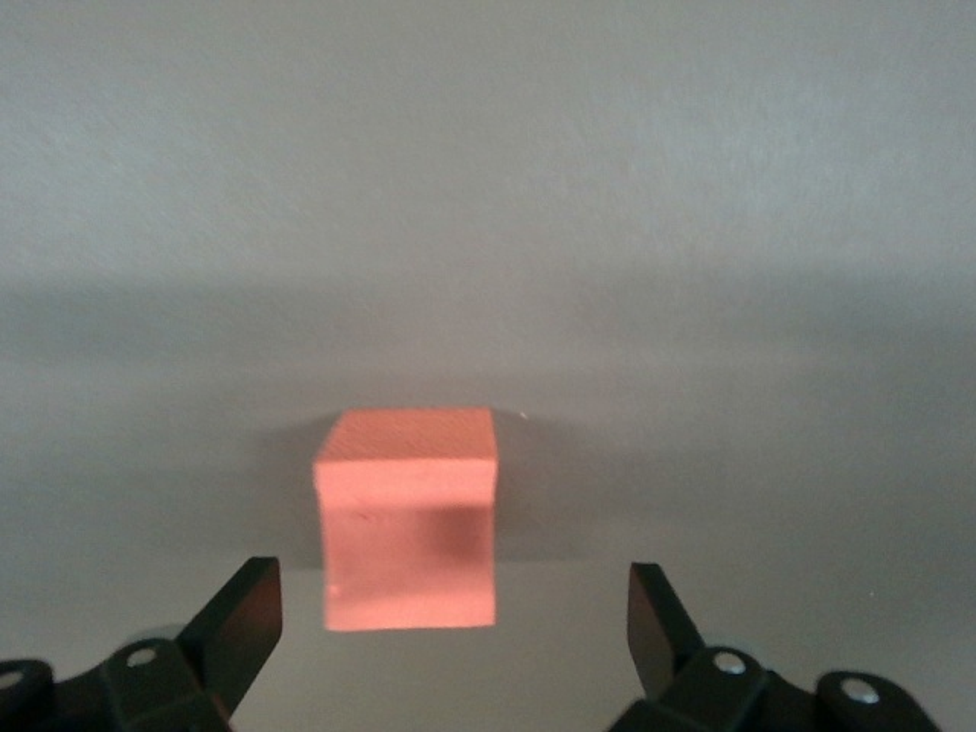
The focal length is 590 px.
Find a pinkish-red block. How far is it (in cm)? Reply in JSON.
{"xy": [404, 476], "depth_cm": 18.4}
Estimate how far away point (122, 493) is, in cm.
24.6
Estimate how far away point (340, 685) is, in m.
0.270
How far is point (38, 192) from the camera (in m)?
0.219
